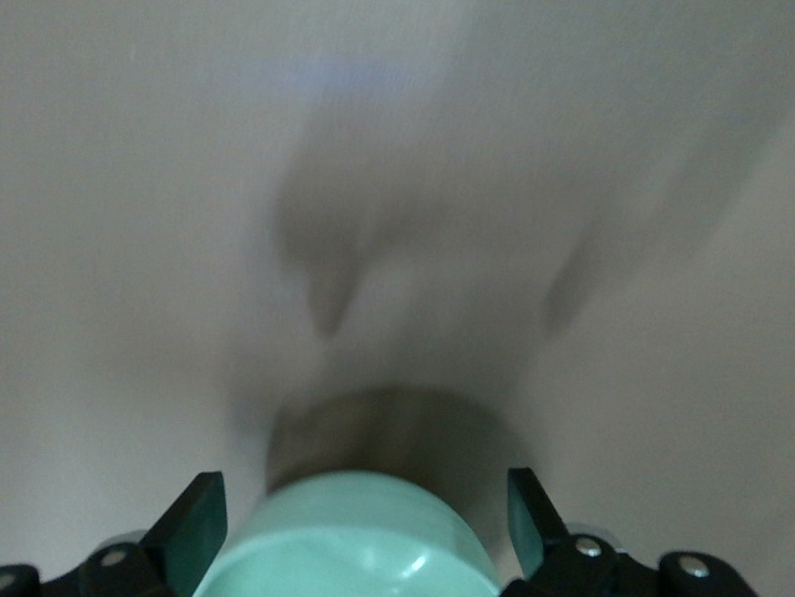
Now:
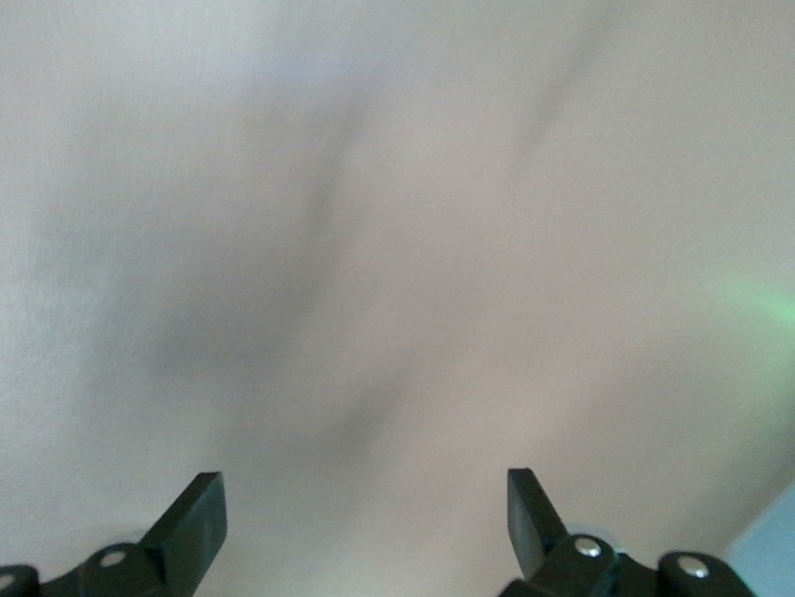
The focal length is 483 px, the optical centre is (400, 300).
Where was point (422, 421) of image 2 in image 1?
out of view
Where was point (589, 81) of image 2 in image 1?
out of view
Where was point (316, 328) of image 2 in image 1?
out of view
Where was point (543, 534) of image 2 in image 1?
on the gripper
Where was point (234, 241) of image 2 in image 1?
out of view
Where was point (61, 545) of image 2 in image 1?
[296, 195]
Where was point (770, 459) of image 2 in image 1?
out of view
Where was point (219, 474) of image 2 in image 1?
on the gripper
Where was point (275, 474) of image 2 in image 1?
[629, 81]
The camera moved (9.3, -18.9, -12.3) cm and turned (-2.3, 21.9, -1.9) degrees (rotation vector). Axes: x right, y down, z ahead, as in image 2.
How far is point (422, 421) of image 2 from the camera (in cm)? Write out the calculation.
Match in image 1: out of view, so can't triangulate
Depth by eye: about 31.9 cm
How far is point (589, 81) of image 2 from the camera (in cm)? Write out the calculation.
Match in image 1: out of view, so can't triangulate
Depth by eye: about 24.9 cm
